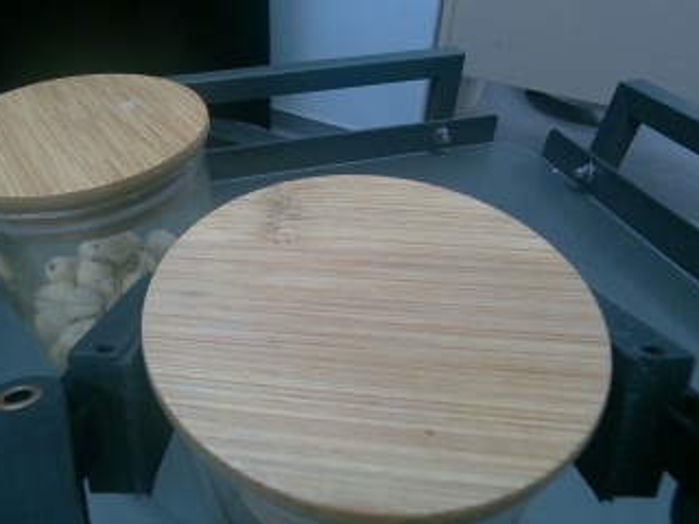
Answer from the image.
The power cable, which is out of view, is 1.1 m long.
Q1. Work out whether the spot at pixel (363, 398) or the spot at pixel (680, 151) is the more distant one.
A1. spot at pixel (680, 151)

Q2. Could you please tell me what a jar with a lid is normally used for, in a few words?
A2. Storing food or small items

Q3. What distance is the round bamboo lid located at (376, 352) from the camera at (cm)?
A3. 6.6

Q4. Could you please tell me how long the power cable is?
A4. The power cable is 1.1 m long.

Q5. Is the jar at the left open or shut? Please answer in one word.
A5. Shut

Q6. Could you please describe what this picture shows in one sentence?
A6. Two clear jars with round wooden lids are seen up close, one holding small pale pieces, with a dark grey tray-like surface with raised edges and metal bars around them.

